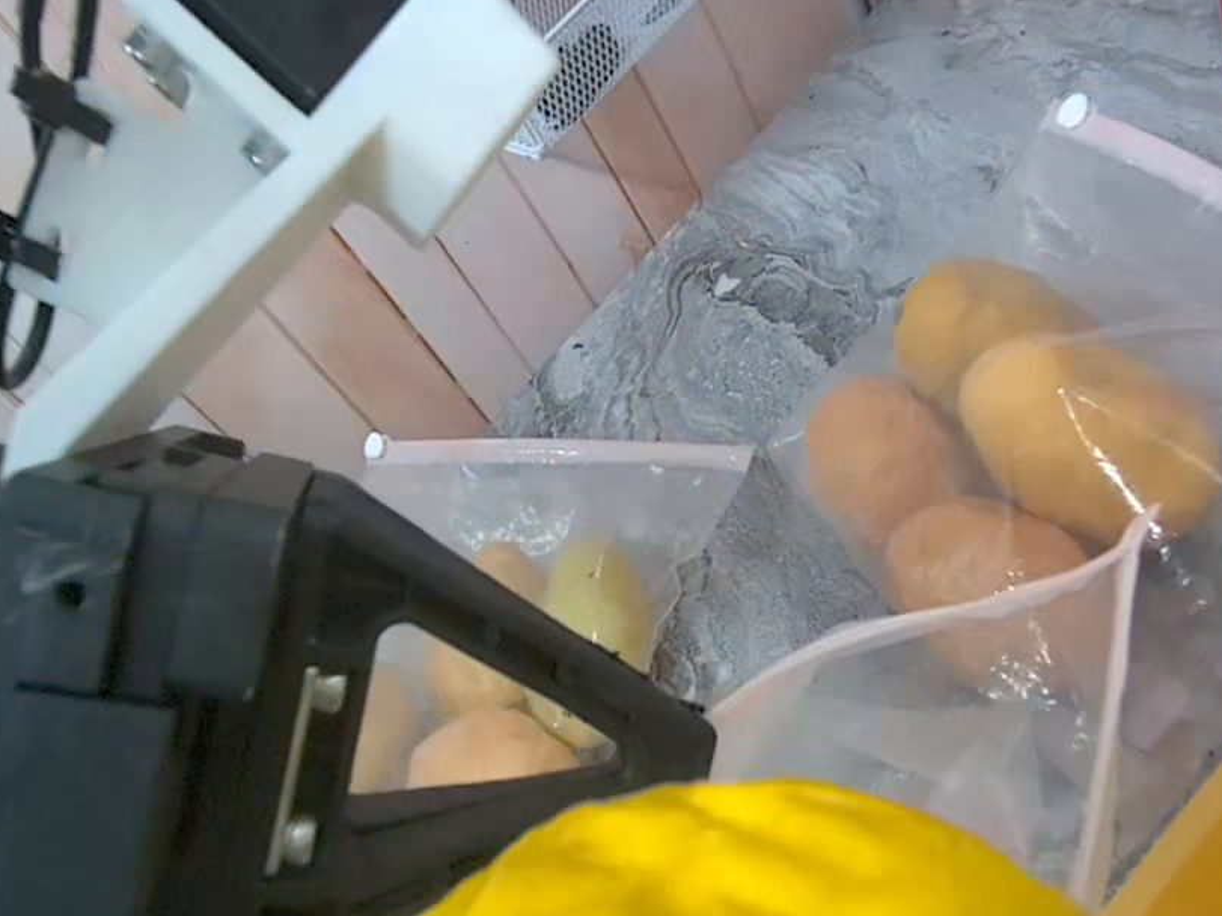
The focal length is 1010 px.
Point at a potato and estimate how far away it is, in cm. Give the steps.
Pixel: (1093, 439)
Endpoints: (964, 378), (1211, 496)
Apparent size = sqrt((1211 - 964)^2 + (496 - 378)^2) = 274 px
Physical size ≈ 9.4 cm
Depth = focal length * physical size / apparent size = 1010 * 9.4 / 274 = 34.6 cm
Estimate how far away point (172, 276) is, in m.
0.132
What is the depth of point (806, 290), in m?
0.619
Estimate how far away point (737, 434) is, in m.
0.570
